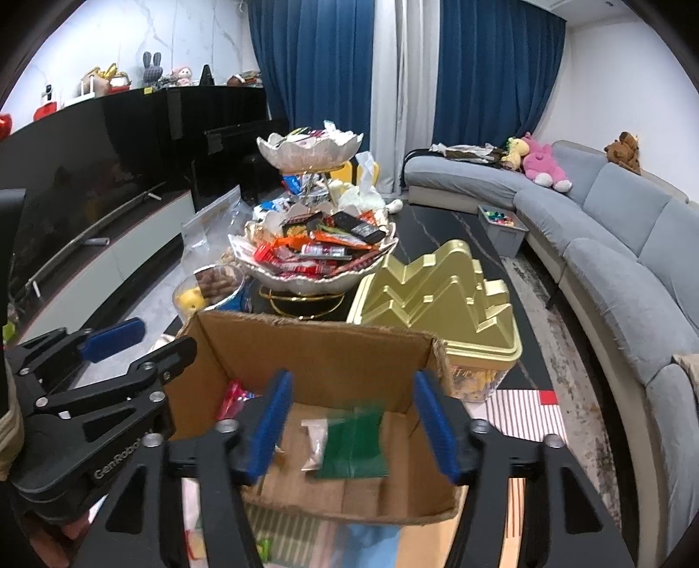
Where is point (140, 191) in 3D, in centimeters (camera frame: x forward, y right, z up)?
(116.7, -131.3, 67.3)

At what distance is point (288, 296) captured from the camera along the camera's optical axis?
0.405 meters

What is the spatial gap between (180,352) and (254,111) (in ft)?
8.825

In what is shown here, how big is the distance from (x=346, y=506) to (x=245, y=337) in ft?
0.675

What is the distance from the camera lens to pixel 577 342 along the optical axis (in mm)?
900

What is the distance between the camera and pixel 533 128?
172.2 cm

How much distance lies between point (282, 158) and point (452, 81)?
231.3 cm

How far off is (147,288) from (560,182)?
2.827m

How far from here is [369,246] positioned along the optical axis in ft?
1.354

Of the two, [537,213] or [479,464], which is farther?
[537,213]

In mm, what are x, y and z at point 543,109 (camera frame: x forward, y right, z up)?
(1562, 1783, 1803)

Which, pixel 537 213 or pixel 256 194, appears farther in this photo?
pixel 256 194

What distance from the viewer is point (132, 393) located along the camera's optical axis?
8.1 centimetres

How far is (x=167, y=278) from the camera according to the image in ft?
4.214

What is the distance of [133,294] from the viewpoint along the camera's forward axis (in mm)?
1083

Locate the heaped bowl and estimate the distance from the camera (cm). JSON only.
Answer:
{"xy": [315, 257], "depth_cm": 39.0}

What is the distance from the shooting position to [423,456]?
0.216 m

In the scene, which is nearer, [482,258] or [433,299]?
[433,299]

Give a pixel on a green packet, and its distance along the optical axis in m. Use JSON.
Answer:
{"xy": [356, 441], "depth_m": 0.270}
